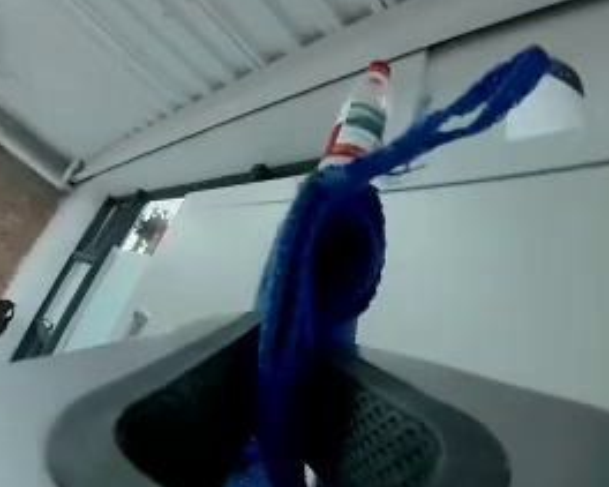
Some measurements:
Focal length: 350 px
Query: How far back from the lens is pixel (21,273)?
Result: ~360.9 cm
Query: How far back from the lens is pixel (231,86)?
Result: ~171.1 cm
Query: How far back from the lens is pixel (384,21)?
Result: ~106.0 cm
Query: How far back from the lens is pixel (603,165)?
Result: ~16.3 cm
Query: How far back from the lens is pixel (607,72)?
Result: ~59.9 cm
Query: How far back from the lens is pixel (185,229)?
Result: ~44.2 cm
